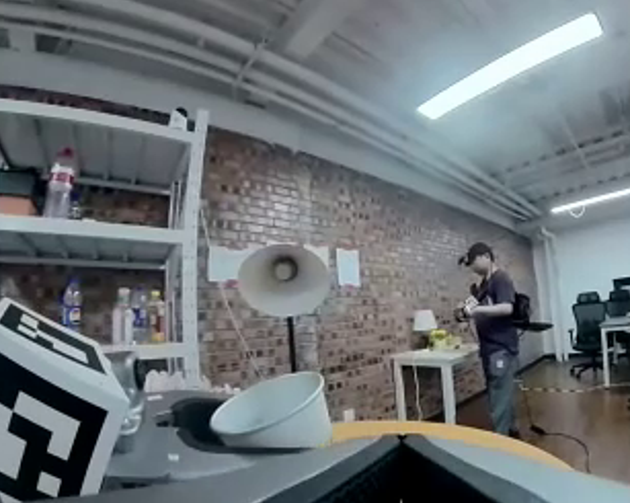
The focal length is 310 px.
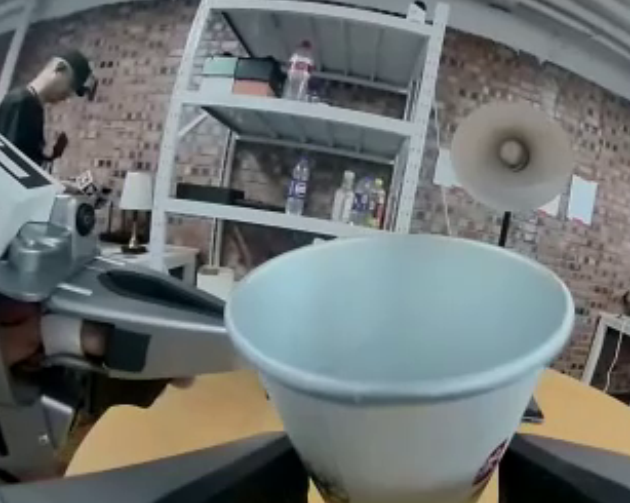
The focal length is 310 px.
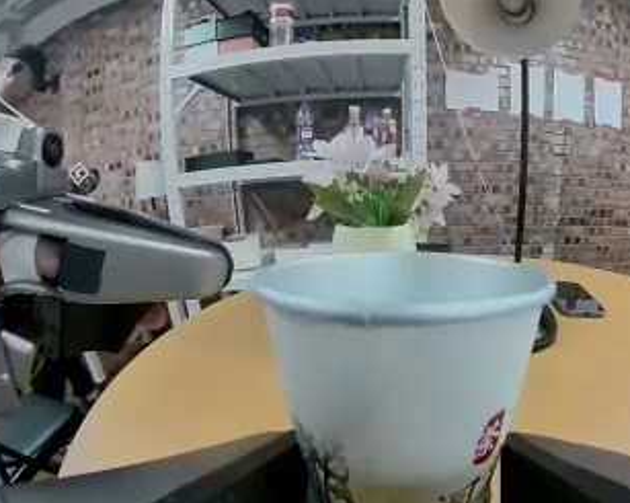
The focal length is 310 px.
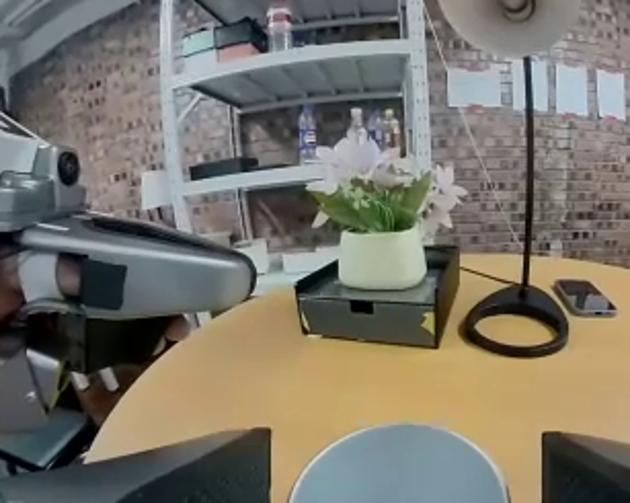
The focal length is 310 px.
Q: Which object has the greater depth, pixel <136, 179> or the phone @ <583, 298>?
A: pixel <136, 179>
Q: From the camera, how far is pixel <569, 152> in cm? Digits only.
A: 131
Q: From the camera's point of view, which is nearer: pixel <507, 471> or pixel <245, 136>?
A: pixel <507, 471>
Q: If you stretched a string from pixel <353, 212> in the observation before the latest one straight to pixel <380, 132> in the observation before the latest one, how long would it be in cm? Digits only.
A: 88
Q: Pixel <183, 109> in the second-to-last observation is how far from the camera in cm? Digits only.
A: 178
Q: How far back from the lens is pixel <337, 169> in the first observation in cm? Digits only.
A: 251
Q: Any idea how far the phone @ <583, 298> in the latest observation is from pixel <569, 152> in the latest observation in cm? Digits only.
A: 150
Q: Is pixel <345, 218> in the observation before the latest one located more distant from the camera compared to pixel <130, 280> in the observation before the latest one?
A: yes
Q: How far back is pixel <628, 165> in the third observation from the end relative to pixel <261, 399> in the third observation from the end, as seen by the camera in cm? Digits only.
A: 92
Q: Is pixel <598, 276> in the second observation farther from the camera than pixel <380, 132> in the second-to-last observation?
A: yes
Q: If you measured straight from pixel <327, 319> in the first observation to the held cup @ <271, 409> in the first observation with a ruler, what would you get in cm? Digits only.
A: 197
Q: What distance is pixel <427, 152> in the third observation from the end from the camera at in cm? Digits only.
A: 163
